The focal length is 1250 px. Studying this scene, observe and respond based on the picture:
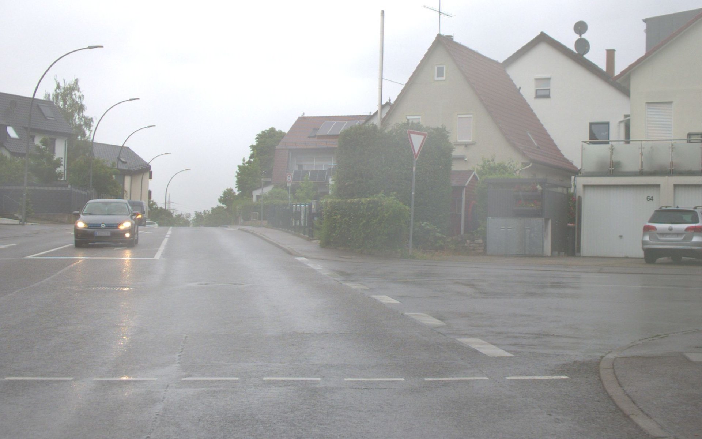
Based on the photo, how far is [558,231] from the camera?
35.9 meters

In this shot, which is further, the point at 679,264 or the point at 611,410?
the point at 679,264

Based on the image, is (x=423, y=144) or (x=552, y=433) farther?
(x=423, y=144)

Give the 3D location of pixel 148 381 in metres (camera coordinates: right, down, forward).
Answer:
(-1.68, 1.38, 10.52)

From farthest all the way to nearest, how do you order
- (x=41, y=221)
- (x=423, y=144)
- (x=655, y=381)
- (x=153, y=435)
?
(x=41, y=221) > (x=423, y=144) > (x=655, y=381) > (x=153, y=435)

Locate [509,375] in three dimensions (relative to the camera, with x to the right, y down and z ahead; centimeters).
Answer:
(142, 141, 1107)

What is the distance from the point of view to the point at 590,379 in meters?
10.8

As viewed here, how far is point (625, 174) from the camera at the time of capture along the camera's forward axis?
39.1 metres

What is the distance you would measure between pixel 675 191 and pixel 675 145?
4.95 ft

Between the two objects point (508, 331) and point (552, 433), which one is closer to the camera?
point (552, 433)

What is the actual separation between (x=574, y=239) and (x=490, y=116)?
23.1 m

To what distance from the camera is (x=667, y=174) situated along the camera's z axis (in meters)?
38.2

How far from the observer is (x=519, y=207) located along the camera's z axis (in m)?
37.0

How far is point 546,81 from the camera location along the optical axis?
7255cm

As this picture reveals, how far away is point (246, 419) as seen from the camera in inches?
344

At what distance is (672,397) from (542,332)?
5165mm

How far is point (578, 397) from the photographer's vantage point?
9.77 metres

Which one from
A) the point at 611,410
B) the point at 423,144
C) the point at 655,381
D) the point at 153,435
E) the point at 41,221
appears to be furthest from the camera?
the point at 41,221

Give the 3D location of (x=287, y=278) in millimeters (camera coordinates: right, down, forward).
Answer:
(-1167, 1205, 24055)

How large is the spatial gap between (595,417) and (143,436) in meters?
3.22

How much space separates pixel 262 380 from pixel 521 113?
5504 cm

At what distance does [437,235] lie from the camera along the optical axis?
37464 millimetres

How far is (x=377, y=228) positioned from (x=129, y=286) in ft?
40.9
